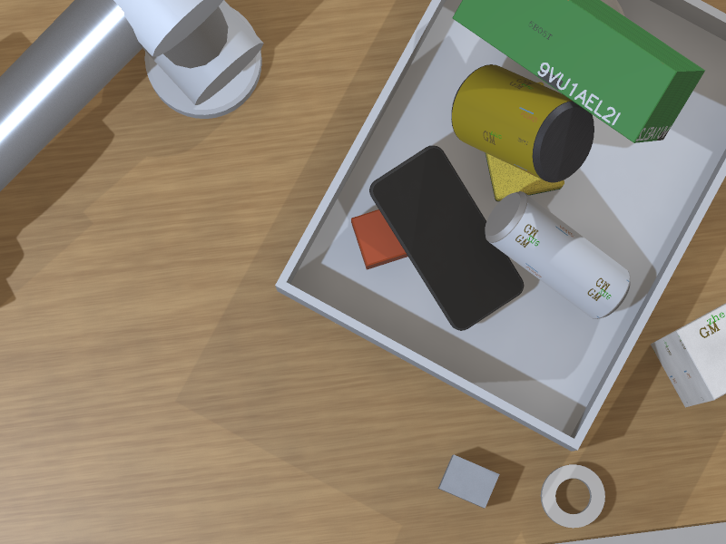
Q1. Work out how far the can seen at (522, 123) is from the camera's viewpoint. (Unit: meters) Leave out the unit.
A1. 2.46

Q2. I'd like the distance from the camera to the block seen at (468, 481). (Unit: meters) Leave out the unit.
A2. 2.53

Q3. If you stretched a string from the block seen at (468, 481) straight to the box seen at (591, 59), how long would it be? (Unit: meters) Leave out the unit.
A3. 0.39

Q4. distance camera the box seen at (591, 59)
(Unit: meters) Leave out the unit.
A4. 2.45

